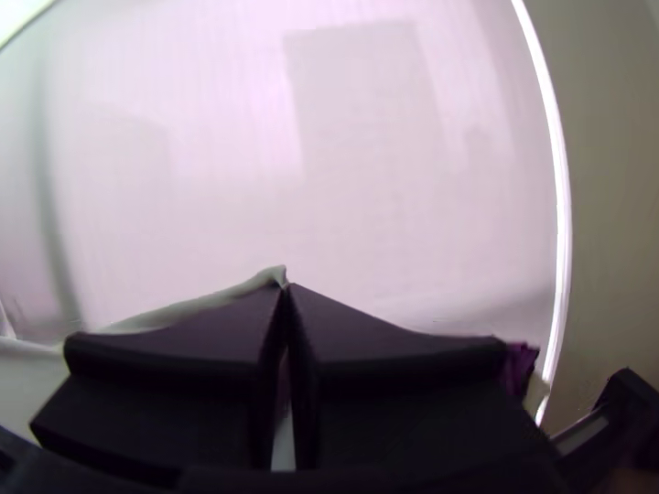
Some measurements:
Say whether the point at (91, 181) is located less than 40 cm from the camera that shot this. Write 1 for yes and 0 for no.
0
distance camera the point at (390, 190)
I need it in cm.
60.7 cm
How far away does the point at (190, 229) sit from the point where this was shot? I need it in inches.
24.6 in
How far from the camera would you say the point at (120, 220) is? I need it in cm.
62.2 cm
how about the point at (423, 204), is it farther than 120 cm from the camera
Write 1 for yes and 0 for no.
0
